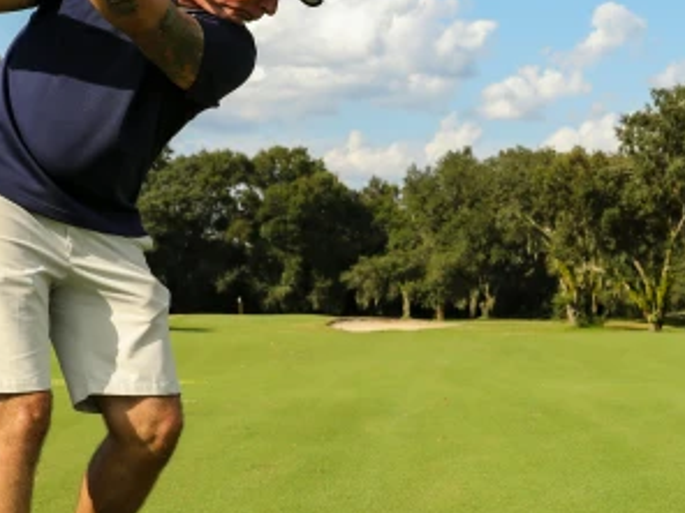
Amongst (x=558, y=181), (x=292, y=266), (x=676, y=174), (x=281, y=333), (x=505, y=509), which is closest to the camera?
(x=505, y=509)

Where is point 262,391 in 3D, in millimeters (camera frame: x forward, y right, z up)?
(13834, -851, -1480)

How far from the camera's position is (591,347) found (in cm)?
2055

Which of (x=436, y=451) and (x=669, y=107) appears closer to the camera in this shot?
(x=436, y=451)

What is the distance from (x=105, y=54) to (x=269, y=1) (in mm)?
578

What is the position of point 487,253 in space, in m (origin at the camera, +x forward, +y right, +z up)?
(70.10, 8.26, 0.20)

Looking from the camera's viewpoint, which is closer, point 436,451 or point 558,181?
point 436,451

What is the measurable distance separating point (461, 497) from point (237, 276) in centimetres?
6950

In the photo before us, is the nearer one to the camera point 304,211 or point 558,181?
point 558,181

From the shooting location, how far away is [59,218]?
4.02m

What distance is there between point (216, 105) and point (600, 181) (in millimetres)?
50258

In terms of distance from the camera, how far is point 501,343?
22.9 metres

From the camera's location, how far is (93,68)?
3955 millimetres

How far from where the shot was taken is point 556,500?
6.80 meters

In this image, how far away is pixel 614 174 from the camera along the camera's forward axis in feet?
171

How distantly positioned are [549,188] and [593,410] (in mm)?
46163

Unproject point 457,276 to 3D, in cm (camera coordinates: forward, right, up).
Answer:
(7007, 654, -111)

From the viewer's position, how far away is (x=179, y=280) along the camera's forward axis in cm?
7649

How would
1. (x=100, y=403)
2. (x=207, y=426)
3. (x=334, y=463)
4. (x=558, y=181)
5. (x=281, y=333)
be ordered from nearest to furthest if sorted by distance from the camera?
1. (x=100, y=403)
2. (x=334, y=463)
3. (x=207, y=426)
4. (x=281, y=333)
5. (x=558, y=181)

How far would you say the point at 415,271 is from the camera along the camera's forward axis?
73.0 meters

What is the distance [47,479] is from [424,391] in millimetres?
5656

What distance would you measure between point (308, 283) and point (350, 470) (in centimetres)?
6961

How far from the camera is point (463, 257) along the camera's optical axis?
69318mm
